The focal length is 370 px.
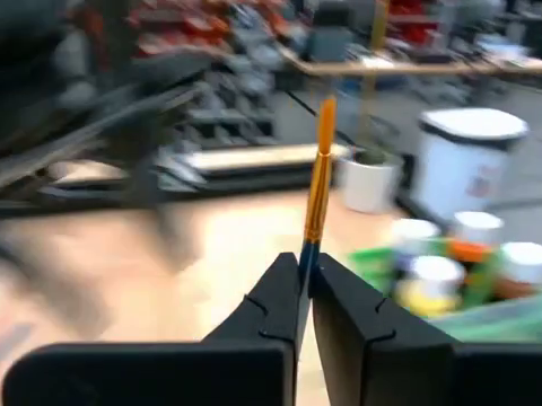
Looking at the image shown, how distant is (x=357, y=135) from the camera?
3029mm

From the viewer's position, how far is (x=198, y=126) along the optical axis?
6.866ft

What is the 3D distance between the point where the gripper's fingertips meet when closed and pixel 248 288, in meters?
0.28

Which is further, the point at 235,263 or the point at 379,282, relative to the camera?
the point at 235,263

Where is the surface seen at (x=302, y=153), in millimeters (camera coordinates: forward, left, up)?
(670, -57, 90)

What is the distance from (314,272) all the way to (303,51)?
7.098ft

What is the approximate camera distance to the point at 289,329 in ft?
0.20

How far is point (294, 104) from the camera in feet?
12.20

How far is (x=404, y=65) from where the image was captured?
84.22 inches

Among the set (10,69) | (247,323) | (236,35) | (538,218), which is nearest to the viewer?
(247,323)

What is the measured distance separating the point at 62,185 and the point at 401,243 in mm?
462

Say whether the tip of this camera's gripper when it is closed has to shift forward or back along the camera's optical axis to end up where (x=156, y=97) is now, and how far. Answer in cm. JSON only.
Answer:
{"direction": "forward", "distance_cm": 5.9}

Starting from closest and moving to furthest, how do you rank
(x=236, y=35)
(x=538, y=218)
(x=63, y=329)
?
(x=63, y=329) → (x=236, y=35) → (x=538, y=218)

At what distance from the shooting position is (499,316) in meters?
0.27

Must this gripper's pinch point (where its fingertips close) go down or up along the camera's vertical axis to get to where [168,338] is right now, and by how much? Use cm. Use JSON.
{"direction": "down", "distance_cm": 10.2}

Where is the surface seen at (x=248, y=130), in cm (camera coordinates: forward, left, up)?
(218.7, 13.2, 43.5)

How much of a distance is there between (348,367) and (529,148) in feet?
12.65

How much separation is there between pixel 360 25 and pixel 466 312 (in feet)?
7.64

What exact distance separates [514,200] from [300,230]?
2432 mm

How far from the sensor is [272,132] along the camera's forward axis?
2238mm

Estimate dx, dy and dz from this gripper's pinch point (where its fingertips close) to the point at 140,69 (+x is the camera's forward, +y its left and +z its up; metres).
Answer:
(0.065, 0.072, 0.083)

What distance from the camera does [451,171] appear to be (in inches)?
68.49

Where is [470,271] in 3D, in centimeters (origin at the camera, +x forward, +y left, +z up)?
(32.7, -17.9, -6.2)

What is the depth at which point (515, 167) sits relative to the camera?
281.5 cm

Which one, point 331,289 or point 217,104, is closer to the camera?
point 331,289

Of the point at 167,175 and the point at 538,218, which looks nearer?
the point at 167,175
